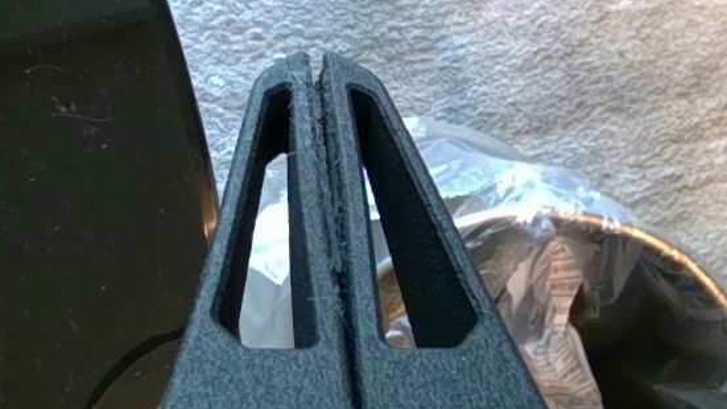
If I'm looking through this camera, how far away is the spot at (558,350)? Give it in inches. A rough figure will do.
Its depth is about 18 in.
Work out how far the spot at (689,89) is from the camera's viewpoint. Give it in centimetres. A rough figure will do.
68 cm from the camera.
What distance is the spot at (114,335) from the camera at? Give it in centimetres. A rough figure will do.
The depth is 24 cm.
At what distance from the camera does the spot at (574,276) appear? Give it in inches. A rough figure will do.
Estimated at 16 in.
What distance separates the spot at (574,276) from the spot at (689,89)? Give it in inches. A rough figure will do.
Straight line: 13 in.
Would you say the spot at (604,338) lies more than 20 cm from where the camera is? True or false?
true
